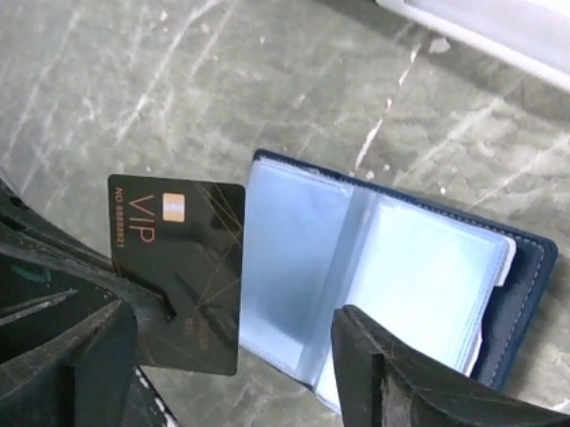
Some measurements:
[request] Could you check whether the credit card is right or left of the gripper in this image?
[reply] left
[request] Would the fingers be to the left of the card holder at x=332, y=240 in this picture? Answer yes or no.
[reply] yes
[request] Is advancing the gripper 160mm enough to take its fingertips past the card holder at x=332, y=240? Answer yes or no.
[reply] yes
